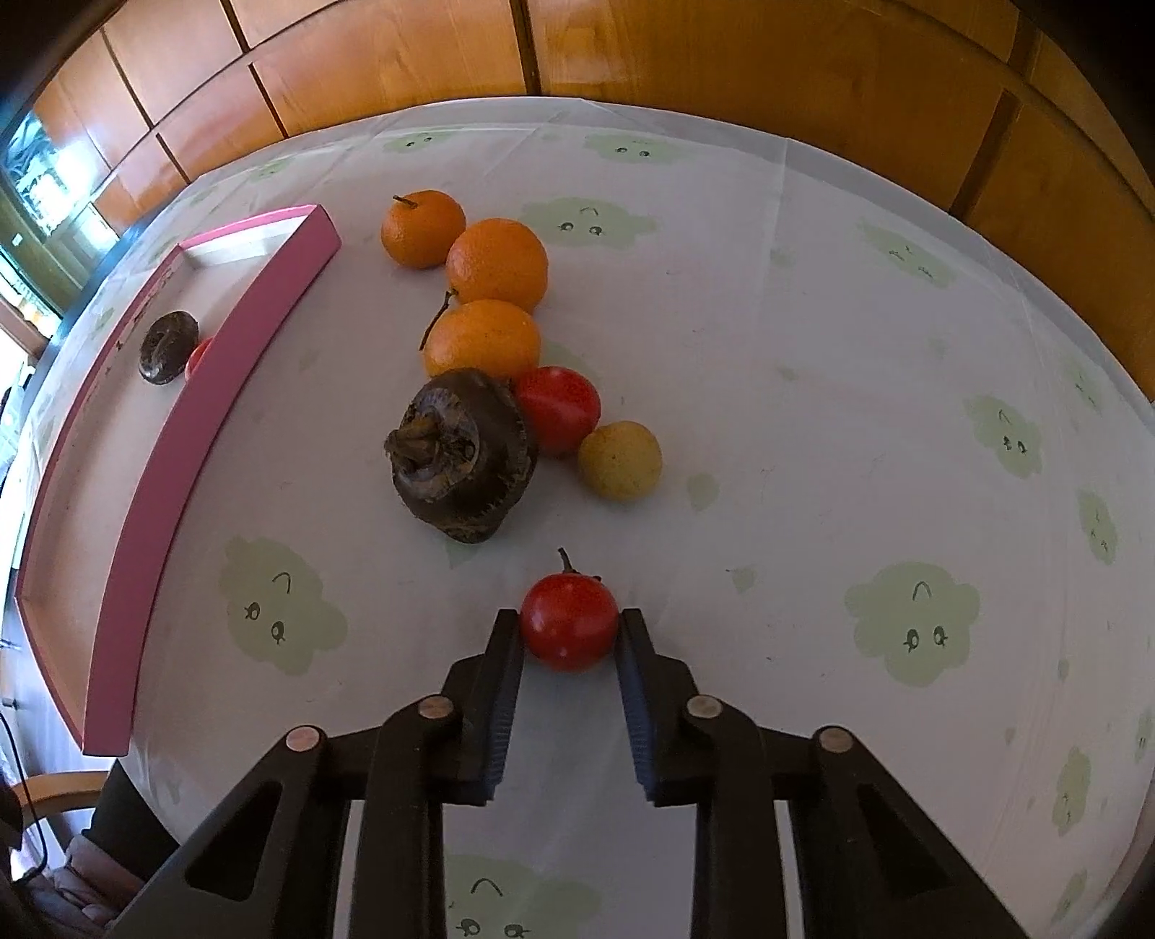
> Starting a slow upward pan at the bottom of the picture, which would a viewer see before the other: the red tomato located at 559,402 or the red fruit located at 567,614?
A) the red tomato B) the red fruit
B
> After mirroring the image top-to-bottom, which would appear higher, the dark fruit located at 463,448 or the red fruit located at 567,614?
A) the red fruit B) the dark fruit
A
